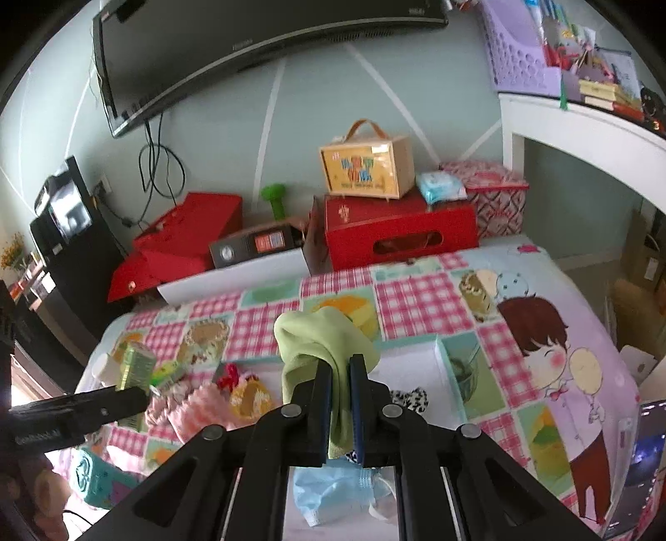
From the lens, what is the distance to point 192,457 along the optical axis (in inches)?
2.01

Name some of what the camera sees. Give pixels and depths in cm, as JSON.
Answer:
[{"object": "blue face mask", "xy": [337, 491], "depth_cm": 17.6}, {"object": "light green cloth", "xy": [323, 337], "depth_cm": 12.4}]

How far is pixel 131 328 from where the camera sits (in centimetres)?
47.5

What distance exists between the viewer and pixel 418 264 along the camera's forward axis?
1.389 feet

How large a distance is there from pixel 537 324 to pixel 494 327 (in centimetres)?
6.6

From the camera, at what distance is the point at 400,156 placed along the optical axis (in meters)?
0.482

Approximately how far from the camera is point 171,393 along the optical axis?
0.979 ft

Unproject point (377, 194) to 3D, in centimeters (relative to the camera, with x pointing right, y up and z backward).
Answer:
(9.2, 22.6, -55.2)

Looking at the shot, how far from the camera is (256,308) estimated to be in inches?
16.81

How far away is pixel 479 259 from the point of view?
393 millimetres

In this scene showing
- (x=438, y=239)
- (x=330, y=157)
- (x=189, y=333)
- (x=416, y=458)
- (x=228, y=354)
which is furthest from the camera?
(x=330, y=157)

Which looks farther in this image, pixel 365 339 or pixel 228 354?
pixel 228 354

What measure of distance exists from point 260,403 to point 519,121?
0.783 metres

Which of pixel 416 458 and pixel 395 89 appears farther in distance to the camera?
pixel 395 89

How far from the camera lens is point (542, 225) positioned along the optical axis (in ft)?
2.275

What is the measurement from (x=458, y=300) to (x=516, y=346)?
111mm

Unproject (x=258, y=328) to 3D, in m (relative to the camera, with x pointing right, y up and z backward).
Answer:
(-0.127, -0.056, -0.392)

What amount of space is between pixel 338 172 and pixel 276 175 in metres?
0.206
